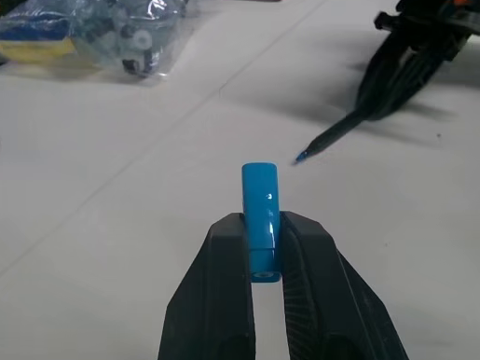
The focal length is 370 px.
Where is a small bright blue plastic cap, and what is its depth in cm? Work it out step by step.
Pixel: (258, 175)
Edge pixels: (259, 163), (264, 282)
Size in pixels = sqrt((264 - 259)^2 + (282 - 163)^2) = 119 px
Actual size ≈ 3.2 cm
Depth = focal length * actual size / size in pixels = 370 * 3.2 / 119 = 9.9 cm
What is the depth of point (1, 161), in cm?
36.5
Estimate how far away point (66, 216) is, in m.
0.28
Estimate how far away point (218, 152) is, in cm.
30.2
